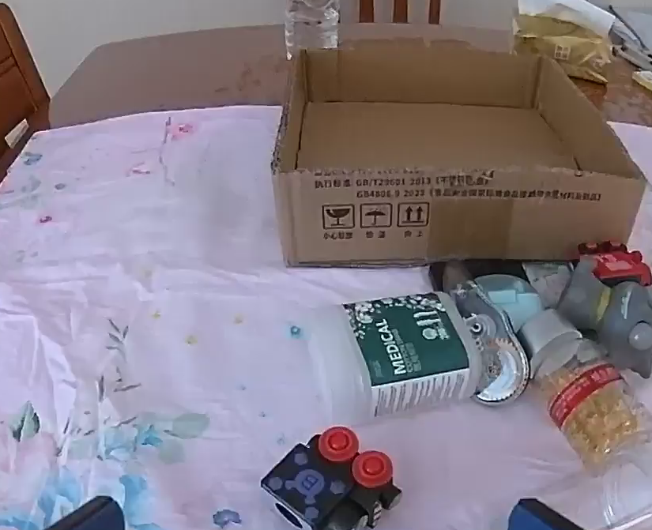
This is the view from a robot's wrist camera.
Comparing the spot at column 472, row 343 and the spot at column 342, row 468, the more distant object is the spot at column 472, row 343.
From the viewpoint of this photo, the spot at column 599, row 504 is 0.269 metres away.
From the viewpoint of this photo, the spot at column 70, row 0 is 1.338 metres away.
The spot at column 190, row 337 is at a depth of 0.360 metres.
The spot at column 563, row 351 is at a depth of 0.300 metres.
The distance separating the spot at column 599, row 504 and the spot at column 190, row 337 is roughly 0.261 metres.
